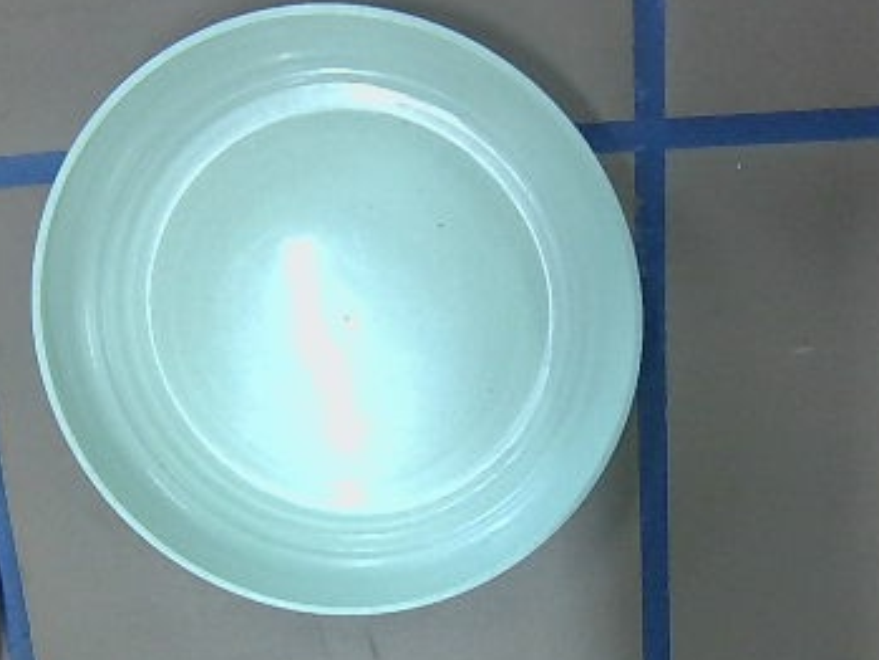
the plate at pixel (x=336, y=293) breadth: 194 mm
